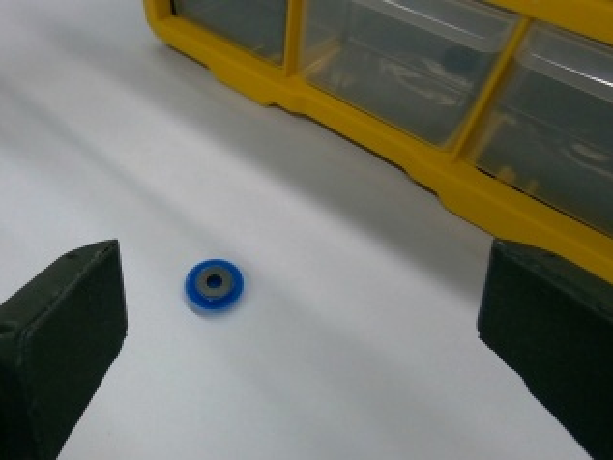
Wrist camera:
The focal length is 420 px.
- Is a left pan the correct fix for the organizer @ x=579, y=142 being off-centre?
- no
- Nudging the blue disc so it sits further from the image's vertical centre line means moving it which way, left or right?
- left
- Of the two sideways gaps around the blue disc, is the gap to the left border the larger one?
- no
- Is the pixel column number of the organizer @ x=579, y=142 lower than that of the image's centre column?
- no
